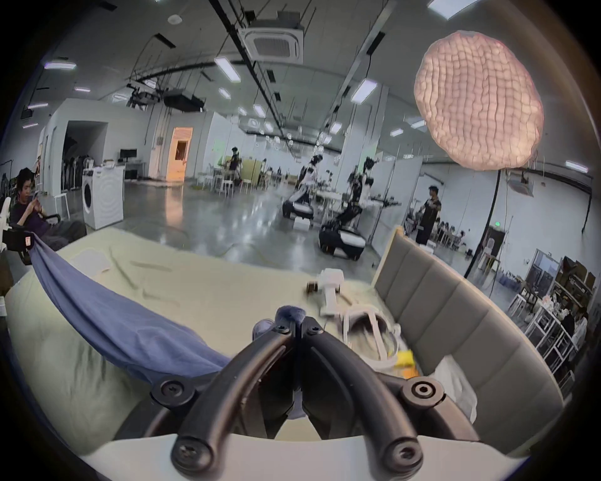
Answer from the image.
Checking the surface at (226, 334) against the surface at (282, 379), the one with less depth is the surface at (282, 379).
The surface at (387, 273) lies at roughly 2.8 ft from the camera.
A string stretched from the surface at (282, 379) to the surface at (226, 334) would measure 1.8 ft.
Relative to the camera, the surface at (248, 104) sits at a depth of 17.8 ft.
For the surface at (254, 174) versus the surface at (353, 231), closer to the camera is the surface at (353, 231).
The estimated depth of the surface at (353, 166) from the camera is 17.2 ft.
